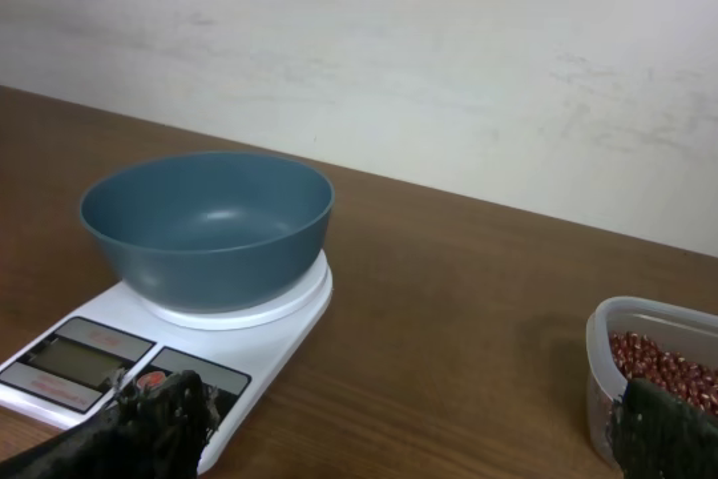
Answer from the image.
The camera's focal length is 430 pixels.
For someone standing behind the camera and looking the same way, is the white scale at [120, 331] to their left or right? left
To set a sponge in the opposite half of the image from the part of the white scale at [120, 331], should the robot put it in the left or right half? right
